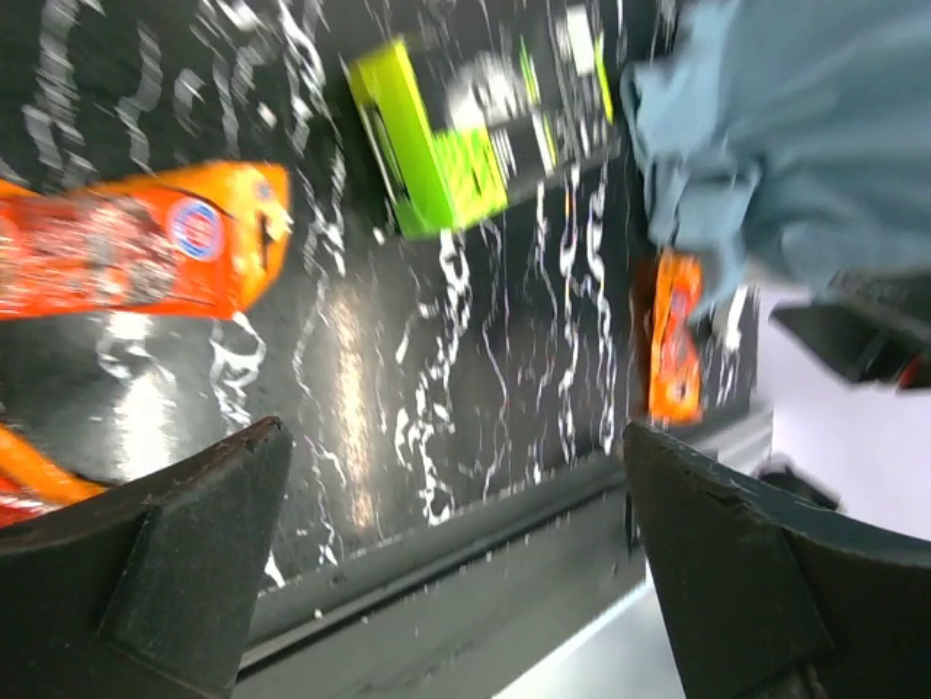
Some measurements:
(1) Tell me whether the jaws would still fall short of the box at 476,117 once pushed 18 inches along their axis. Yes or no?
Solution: No
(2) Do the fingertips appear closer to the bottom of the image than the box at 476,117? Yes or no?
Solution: Yes.
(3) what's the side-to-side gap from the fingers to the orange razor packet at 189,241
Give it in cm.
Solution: Maybe 12.0 centimetres to the left.
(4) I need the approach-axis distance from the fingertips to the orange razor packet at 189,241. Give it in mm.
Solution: 115 millimetres ahead.
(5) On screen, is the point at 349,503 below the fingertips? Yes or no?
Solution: Yes.
